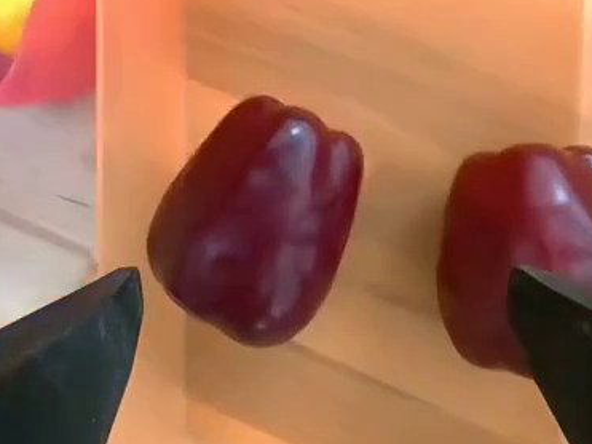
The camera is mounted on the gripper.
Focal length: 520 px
What is the forward (approach-axis) distance from the jaw tips to the red fruit located at [254, 214]? Use centimeters.

around 5.7 cm

gripper to the red fruit located at [254, 214]: go left or go right?

left

